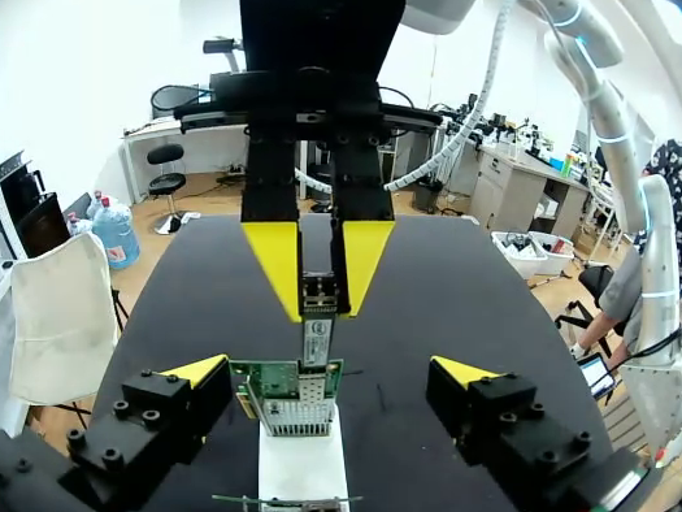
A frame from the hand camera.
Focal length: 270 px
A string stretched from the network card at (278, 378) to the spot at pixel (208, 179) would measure 298.4 centimeters.
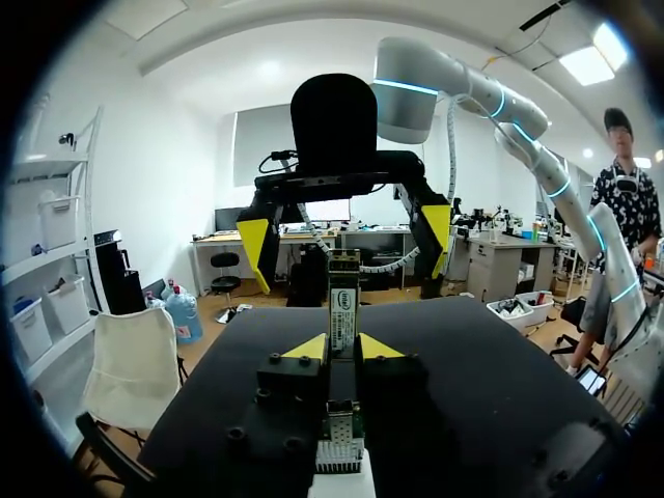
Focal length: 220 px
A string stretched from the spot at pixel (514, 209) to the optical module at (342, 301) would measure 336.0 centimeters.
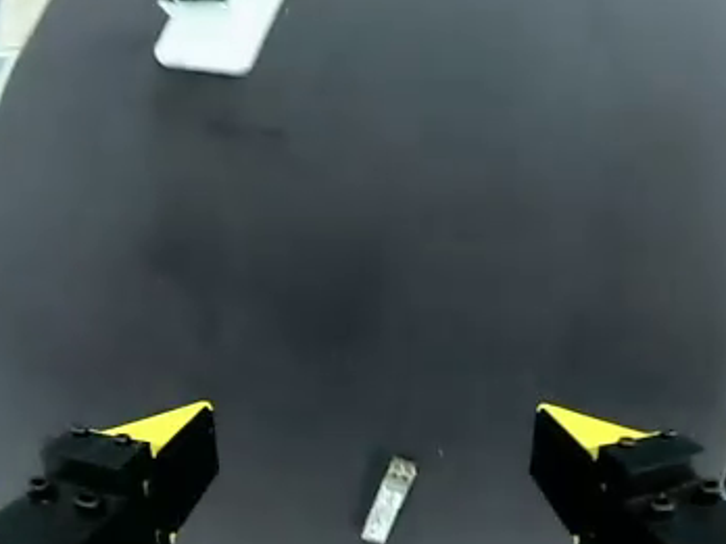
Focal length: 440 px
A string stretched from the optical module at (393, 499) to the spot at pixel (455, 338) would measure 9.6 centimeters.
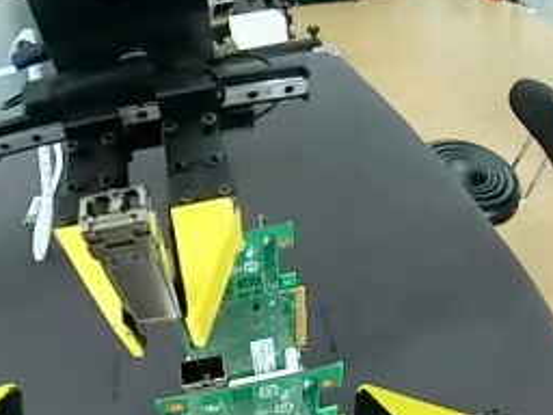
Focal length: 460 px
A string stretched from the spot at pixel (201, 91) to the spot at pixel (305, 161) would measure 34.5 centimeters.
